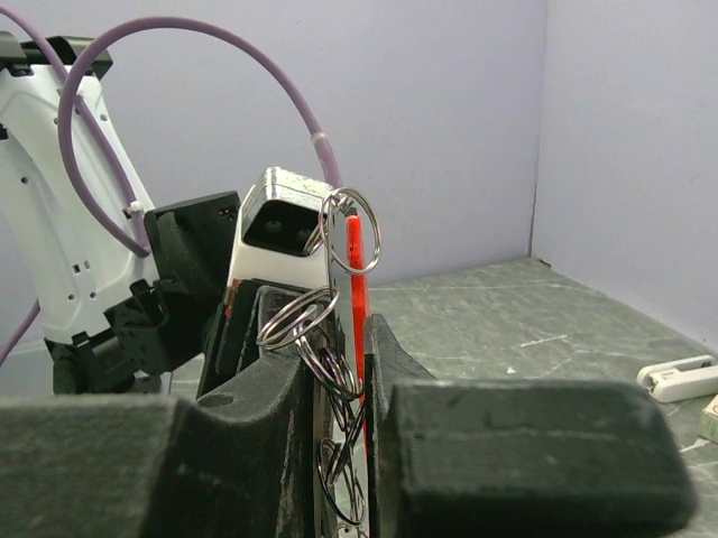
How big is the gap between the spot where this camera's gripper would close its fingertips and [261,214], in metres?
0.095

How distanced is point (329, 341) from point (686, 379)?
0.544m

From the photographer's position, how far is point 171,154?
69.7 centimetres

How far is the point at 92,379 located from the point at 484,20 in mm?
790

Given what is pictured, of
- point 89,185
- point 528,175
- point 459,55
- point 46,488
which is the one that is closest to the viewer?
point 46,488

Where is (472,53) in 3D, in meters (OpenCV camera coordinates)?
(0.187, -0.378, 0.779)

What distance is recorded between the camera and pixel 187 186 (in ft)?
2.369

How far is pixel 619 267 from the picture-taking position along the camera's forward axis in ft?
2.464

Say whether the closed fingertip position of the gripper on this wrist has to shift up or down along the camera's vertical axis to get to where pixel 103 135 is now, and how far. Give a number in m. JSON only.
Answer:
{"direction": "up", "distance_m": 0.115}

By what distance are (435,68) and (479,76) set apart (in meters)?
0.090

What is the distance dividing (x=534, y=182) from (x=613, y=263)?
241 mm

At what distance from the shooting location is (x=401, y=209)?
0.840m

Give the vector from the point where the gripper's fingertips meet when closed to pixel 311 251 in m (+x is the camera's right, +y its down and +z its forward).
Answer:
(-0.028, -0.025, 0.098)

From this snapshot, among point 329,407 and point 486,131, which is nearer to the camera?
point 329,407

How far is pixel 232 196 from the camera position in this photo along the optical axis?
295 mm

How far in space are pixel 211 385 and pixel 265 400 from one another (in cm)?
17.1

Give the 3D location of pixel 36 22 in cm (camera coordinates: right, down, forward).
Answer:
(-45.0, -33.0, 59.4)

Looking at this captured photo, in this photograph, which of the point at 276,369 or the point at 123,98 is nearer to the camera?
the point at 276,369

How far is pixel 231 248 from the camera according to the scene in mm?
293

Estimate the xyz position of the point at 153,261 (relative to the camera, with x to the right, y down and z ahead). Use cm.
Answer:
(-15.9, -0.3, 32.7)

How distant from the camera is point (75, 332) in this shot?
396 mm

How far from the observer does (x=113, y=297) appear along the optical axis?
12.90 inches

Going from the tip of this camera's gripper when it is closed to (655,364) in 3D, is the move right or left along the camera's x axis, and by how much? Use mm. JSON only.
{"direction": "right", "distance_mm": 383}

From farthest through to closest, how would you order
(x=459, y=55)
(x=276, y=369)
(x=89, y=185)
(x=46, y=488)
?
(x=459, y=55) → (x=89, y=185) → (x=276, y=369) → (x=46, y=488)

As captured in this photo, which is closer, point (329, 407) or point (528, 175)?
point (329, 407)

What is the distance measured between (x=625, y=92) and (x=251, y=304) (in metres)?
0.710

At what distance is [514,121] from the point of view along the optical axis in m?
0.850
